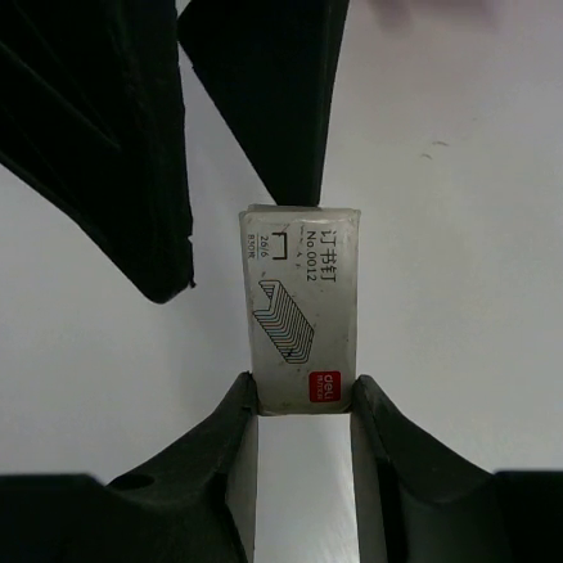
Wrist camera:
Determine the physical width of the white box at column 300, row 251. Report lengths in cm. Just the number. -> 2.8
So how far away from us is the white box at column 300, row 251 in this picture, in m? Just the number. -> 0.128
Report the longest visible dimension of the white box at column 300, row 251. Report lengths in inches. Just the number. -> 2.1
